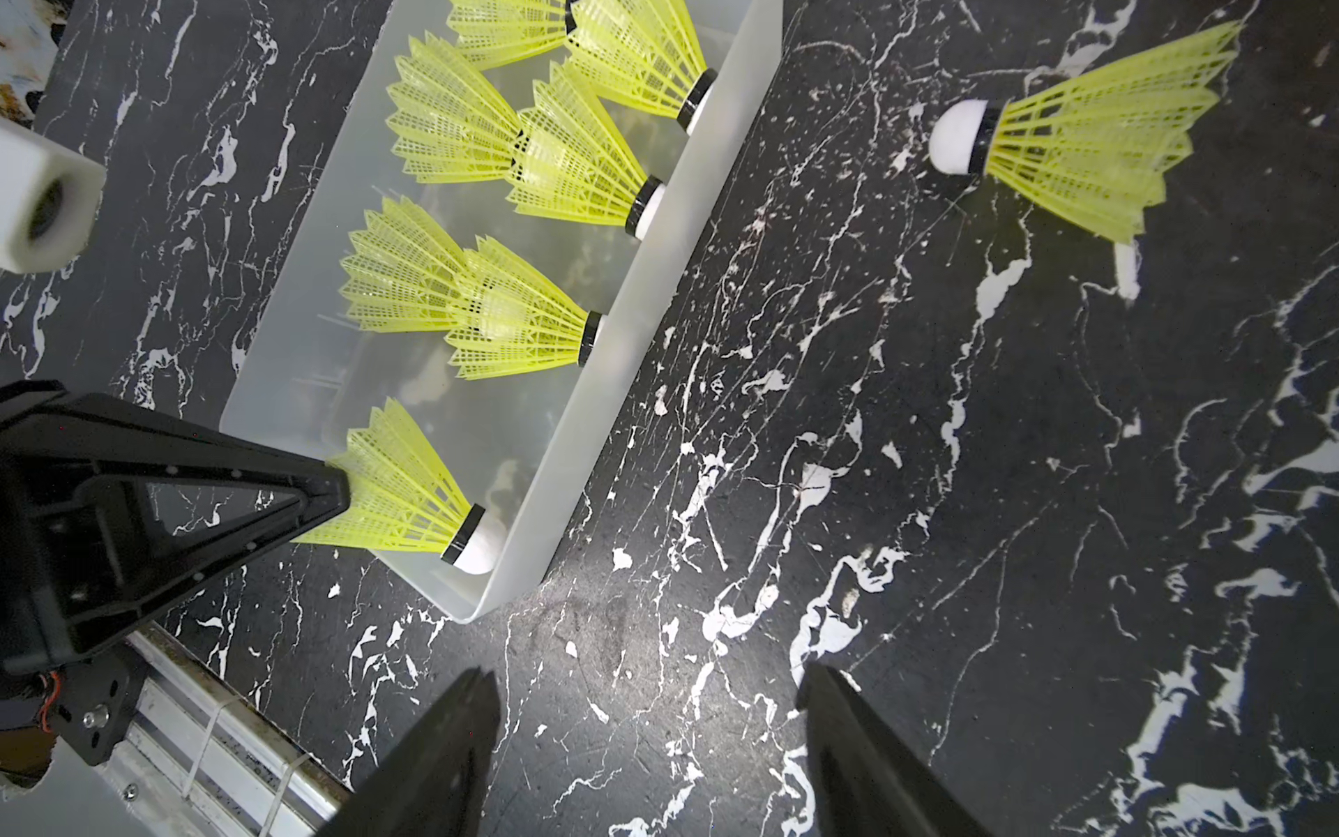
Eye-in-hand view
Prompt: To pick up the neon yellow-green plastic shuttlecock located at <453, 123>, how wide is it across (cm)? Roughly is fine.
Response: 5 centimeters.

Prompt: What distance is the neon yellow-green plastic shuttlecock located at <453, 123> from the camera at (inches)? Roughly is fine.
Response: 9 inches.

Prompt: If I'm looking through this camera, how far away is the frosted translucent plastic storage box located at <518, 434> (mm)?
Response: 254 millimeters.

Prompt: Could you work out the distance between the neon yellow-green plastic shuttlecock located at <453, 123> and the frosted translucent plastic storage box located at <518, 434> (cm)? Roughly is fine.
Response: 14 centimeters.

